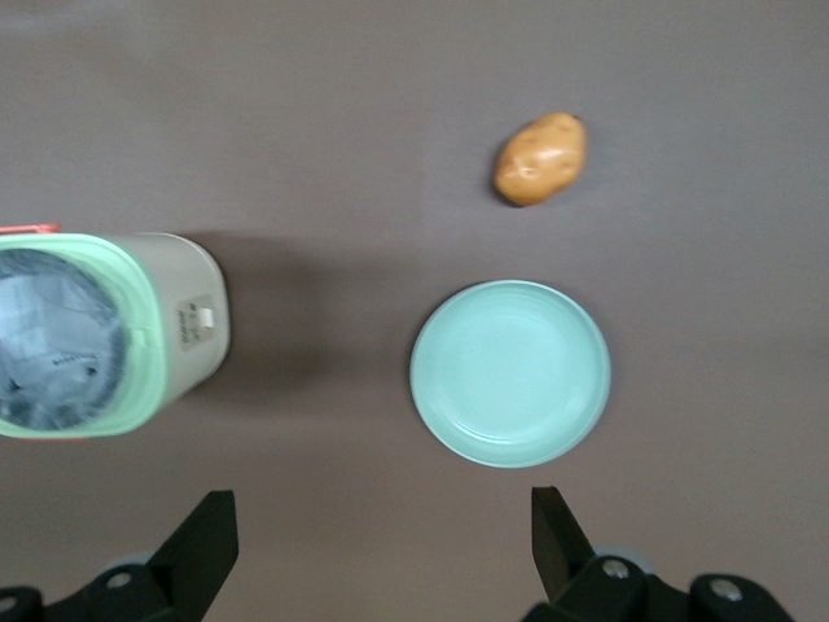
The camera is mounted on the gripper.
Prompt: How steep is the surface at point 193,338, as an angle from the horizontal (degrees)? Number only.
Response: 87

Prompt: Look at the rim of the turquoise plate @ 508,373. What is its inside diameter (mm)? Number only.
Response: 189

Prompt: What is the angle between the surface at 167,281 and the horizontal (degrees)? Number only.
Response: 85

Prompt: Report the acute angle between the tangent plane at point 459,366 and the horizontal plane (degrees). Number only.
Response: 2

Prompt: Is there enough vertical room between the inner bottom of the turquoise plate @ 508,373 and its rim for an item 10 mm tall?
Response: Yep

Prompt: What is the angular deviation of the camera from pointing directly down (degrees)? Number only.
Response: 11

